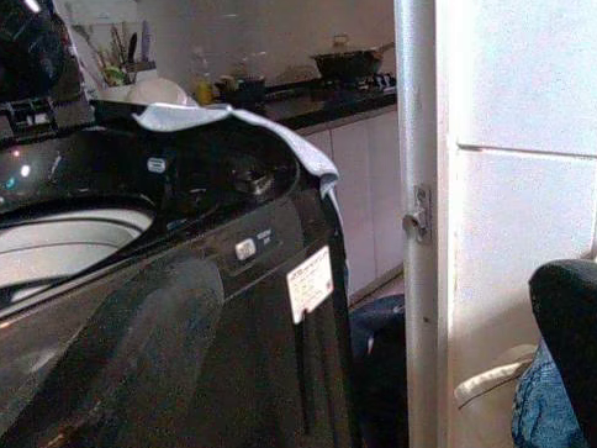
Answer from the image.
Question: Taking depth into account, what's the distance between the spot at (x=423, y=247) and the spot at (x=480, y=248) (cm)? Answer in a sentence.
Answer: Measured point to point, the spot at (x=423, y=247) and the spot at (x=480, y=248) are 5.8 cm apart.

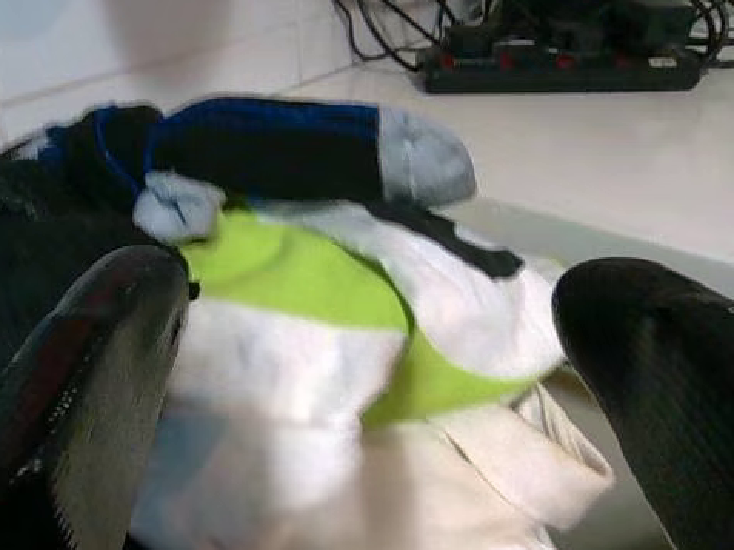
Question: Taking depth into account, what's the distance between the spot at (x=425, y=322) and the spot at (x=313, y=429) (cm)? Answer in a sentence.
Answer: Measured point to point, the spot at (x=425, y=322) and the spot at (x=313, y=429) are 5.6 cm apart.

